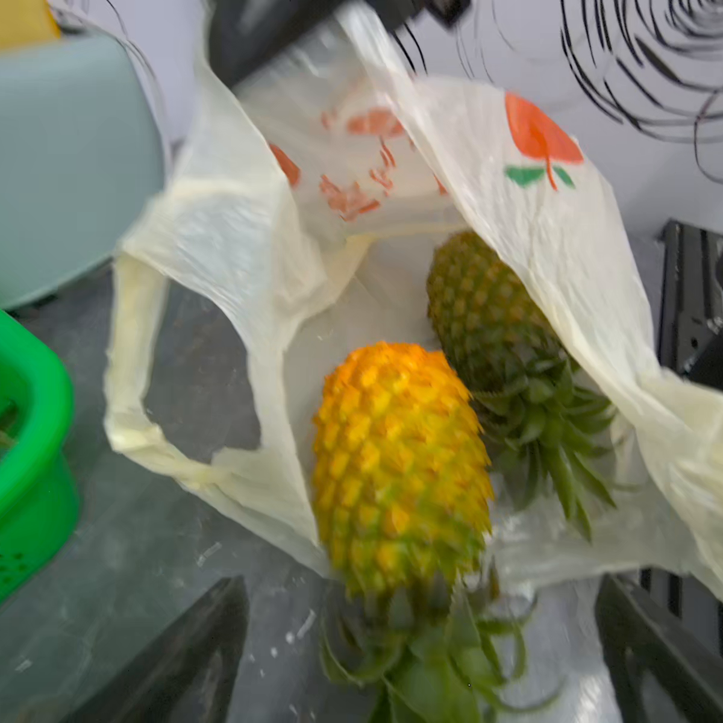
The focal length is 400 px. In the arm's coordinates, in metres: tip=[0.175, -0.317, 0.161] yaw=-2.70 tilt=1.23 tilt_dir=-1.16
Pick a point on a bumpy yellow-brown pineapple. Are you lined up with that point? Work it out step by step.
Bumpy yellow-brown pineapple: pixel (402, 488)
Going straight down, the gripper lands at: (400, 671)
Error right in the image ≈ -0.003 m
Error up in the image ≈ 0.062 m
Image right, in the arm's axes = (cos(yaw), sin(yaw)) = (cos(-2.70), sin(-2.70)) = (-0.904, -0.427)
Image up, in the arm's axes = (-sin(yaw), cos(yaw)) = (0.427, -0.904)
Move = error right × image right + error up × image up = -0.003 × (-0.904, -0.427) + 0.062 × (0.427, -0.904) = (0.029, -0.055) m
Goal = tip + move = (0.175, -0.317) + (0.029, -0.055) = (0.204, -0.372) m
Length of the move = √(0.029² + (-0.055)²) = 0.062 m
Lined up (within 0.02 m)? 0.062 ≥ 0.02, so no
